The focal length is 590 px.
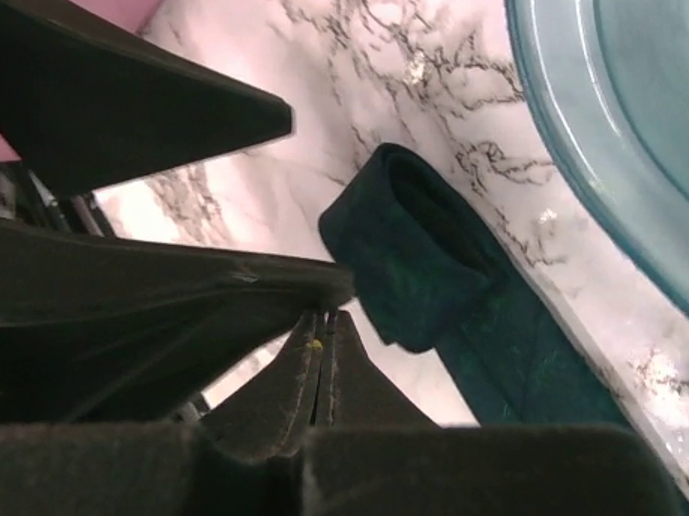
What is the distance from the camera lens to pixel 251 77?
0.844 feet

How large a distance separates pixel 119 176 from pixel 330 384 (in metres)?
0.116

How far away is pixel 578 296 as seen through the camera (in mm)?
192

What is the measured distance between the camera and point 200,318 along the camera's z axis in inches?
5.05

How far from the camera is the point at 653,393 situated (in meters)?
0.183

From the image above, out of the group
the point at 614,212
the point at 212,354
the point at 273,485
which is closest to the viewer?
the point at 273,485

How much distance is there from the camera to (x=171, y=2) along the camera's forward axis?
27.8 centimetres

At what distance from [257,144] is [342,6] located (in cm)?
7.7

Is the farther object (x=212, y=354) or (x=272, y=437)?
(x=212, y=354)

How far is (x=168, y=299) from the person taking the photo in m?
0.112

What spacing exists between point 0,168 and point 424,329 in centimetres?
30.8

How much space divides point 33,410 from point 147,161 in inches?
3.31

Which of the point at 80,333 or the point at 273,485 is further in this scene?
the point at 80,333

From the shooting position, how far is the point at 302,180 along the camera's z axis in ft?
0.822

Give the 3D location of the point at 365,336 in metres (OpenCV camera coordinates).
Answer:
(0.009, 0.033, 0.245)

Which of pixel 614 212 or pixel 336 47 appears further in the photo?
pixel 336 47

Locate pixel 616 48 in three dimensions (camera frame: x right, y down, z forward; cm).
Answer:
(8.1, -6.2, 17.2)

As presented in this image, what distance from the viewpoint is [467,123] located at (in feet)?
0.667

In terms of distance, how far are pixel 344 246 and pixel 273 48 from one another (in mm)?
101

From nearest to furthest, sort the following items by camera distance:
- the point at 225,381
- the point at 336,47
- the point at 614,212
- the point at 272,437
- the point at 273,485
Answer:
the point at 273,485, the point at 272,437, the point at 614,212, the point at 336,47, the point at 225,381

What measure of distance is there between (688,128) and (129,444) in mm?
178

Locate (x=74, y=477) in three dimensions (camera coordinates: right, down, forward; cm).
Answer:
(-1.5, 1.2, 3.3)

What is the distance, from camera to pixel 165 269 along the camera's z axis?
112mm
